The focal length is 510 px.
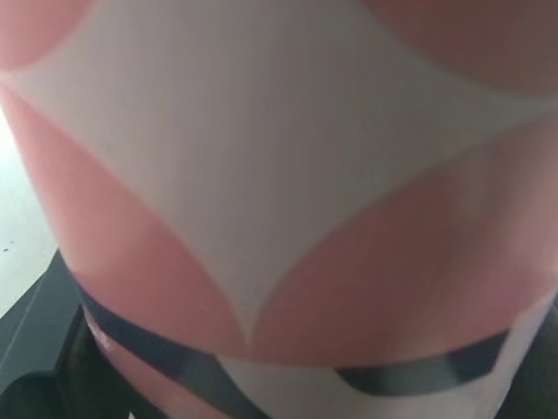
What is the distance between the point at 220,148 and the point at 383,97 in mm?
15

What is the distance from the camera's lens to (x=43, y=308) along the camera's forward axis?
0.063m

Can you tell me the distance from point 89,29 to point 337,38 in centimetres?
2.2

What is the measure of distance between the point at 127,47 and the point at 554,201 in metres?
0.044

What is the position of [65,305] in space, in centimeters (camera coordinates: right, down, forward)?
(-2.7, 1.2, 6.3)

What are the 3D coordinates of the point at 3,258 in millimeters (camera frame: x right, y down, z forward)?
(-66, 12, 119)

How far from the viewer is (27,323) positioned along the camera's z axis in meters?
0.061

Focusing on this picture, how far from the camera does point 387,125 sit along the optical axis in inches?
1.67

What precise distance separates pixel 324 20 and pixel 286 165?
0.49 inches

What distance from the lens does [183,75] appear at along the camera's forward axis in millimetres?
42

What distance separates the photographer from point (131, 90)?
45 millimetres

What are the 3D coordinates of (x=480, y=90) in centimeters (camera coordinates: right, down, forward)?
(1.7, -1.0, 4.2)

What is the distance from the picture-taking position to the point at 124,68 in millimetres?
44

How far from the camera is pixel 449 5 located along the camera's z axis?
0.127ft

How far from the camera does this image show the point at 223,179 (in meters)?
0.047

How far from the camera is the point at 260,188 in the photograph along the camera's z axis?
47 mm
